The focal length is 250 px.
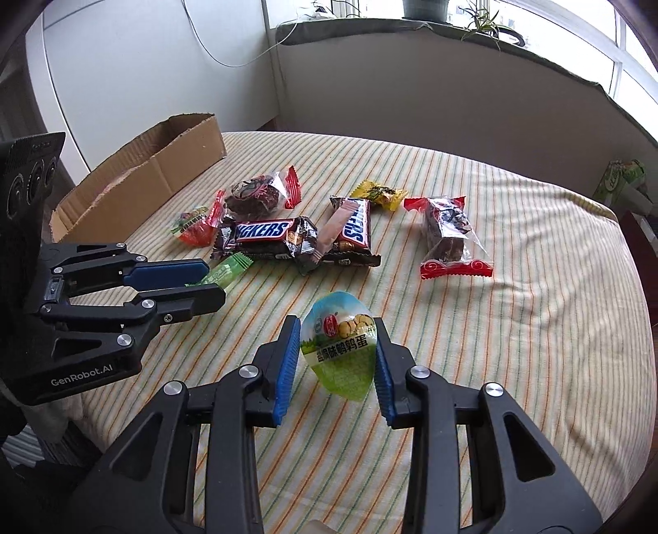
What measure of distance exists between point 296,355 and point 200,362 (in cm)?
7.8

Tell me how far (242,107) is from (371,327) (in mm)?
721

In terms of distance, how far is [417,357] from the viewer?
133mm

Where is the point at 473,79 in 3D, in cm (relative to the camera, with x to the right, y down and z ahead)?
(35.6, -45.4, 43.8)

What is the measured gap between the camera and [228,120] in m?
0.568

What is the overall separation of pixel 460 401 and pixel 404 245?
0.137 metres

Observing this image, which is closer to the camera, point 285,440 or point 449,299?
point 285,440

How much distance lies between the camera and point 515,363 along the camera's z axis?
12.0 cm

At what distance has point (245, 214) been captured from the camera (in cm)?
20.9

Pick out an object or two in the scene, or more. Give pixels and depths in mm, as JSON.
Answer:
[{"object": "yellow candy", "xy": [378, 194], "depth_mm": 213}, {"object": "quail egg packet", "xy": [340, 349], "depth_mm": 104}, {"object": "open cardboard box", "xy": [136, 180], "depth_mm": 203}, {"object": "striped tablecloth", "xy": [513, 328], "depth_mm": 136}]

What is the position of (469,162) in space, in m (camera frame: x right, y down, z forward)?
(0.169, -0.118, 0.259)

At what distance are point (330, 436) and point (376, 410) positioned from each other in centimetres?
2.8

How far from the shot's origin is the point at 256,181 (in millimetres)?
209

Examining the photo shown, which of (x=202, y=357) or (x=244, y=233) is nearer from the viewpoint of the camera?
(x=202, y=357)

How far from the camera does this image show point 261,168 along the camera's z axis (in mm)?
273

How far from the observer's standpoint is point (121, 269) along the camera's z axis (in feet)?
0.401

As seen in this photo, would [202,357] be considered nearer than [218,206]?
Yes

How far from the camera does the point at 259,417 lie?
2.53 inches
